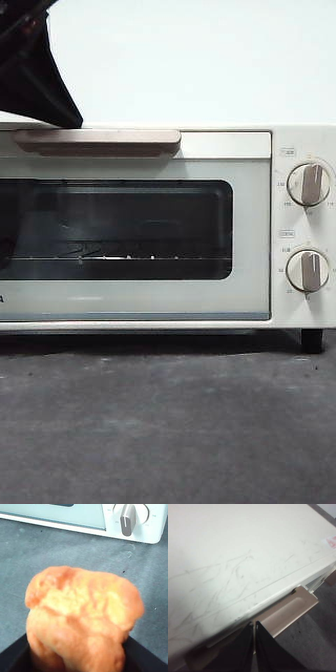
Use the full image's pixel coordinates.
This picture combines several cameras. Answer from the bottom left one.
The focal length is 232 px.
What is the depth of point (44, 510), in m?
0.303
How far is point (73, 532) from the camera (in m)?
0.348
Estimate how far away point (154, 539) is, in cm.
26.9
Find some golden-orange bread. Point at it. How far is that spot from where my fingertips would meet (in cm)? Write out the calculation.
Where the fingertips would meet: pixel (76, 634), depth ≈ 12.3 cm
Golden-orange bread: pixel (83, 616), depth ≈ 8.7 cm
Forward = object depth - fingertip depth = 8.7 - 12.3 = -3.6 cm
Right of the fingertips ≈ 0.2 cm
Down from the fingertips ≈ -1.5 cm
Distance = √(forward² + right² + down²) = √((-3.6)² + 0.2² + (-1.5)²) = 3.9 cm
